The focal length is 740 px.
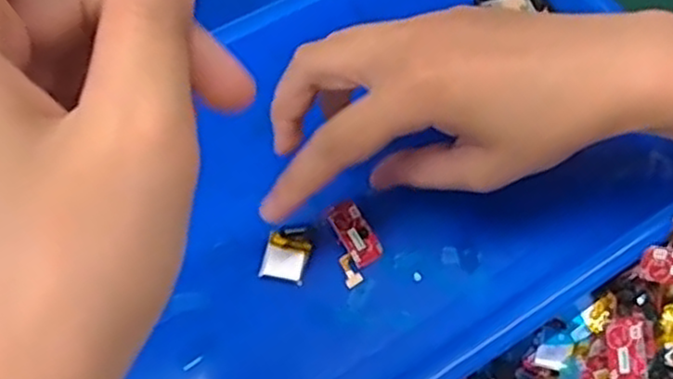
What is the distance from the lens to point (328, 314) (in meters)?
0.31

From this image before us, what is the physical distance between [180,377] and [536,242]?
162 mm

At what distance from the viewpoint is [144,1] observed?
0.15m

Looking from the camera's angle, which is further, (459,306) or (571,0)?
(571,0)

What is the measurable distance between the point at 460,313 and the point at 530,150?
0.266 feet

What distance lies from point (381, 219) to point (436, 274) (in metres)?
0.03

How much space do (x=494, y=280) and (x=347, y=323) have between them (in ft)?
0.22

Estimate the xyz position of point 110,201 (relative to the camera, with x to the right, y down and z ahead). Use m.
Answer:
(-0.038, 0.002, 0.126)

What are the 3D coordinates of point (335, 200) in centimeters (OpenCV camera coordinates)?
(0.0, 0.5, 32.6)

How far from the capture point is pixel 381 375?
1.003 ft

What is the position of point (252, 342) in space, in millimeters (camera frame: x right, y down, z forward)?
(-34, 64, 311)

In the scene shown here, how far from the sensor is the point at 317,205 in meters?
0.33

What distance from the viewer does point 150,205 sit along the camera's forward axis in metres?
0.13

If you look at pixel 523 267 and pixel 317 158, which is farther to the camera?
pixel 523 267

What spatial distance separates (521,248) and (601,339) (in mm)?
52

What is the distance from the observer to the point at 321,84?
293mm

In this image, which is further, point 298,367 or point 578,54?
point 298,367

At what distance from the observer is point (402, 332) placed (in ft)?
1.02

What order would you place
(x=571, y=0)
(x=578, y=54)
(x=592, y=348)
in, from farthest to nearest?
(x=571, y=0) → (x=592, y=348) → (x=578, y=54)

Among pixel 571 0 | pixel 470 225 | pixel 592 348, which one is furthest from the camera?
pixel 571 0

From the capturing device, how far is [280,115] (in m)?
0.31

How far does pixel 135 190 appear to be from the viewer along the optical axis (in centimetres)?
13.0
